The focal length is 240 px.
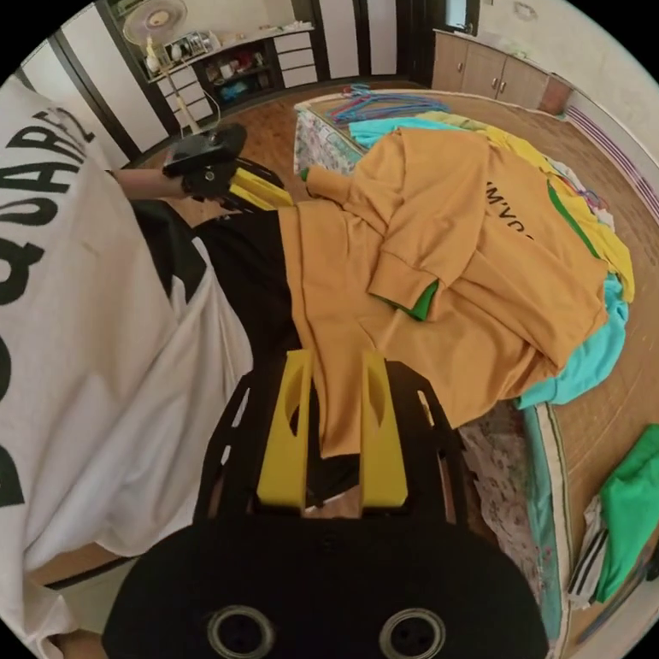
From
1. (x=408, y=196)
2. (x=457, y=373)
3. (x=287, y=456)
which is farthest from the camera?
(x=408, y=196)

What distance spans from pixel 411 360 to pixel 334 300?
118 mm

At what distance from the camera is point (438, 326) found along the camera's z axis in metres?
0.296

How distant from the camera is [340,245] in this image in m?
0.299

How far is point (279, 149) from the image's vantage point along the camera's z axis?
4.817 ft

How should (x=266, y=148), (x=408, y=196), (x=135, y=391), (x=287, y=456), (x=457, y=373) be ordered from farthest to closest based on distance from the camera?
(x=266, y=148) → (x=408, y=196) → (x=457, y=373) → (x=135, y=391) → (x=287, y=456)

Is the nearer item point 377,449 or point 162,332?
point 377,449

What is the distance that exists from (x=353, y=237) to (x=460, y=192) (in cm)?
21.0

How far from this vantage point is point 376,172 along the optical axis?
394 millimetres

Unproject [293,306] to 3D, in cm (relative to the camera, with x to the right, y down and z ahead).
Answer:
(-4.2, -2.7, 27.6)

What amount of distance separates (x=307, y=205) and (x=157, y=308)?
9.37 inches

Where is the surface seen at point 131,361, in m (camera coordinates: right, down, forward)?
(-0.124, 0.016, 0.118)

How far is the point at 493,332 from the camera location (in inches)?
10.98

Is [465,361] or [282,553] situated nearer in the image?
[282,553]

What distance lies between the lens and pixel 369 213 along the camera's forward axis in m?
0.309

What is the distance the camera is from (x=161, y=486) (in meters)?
0.124

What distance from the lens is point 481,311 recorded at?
29.2cm

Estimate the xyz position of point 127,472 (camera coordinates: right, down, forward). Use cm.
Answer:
(-13.5, 9.0, 10.5)

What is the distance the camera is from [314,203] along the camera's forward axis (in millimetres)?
307

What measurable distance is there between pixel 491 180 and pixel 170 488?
0.626 m

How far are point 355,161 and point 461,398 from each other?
54.4 centimetres

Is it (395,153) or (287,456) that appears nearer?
(287,456)

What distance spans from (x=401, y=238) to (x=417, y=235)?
0.025 meters
